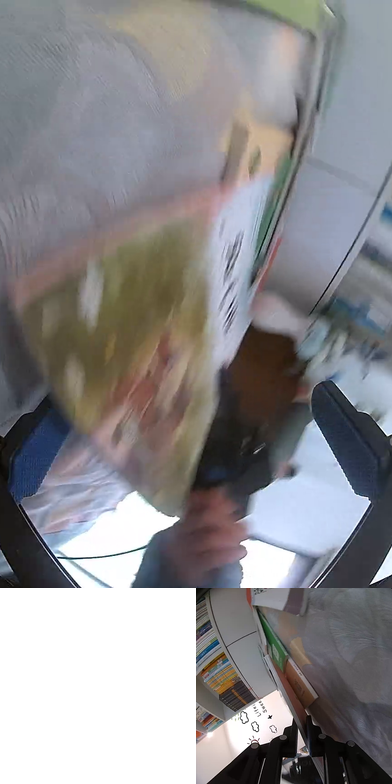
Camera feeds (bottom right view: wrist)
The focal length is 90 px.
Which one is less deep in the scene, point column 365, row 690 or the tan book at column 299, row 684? Point column 365, row 690.
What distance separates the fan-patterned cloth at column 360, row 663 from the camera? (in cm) 6.0 centimetres.
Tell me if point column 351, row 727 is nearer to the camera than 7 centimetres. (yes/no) No.
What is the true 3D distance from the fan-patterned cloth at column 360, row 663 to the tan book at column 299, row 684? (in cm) 11.0 centimetres.
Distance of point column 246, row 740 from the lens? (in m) 1.473 metres.
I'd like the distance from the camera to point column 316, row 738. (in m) 0.075 metres.
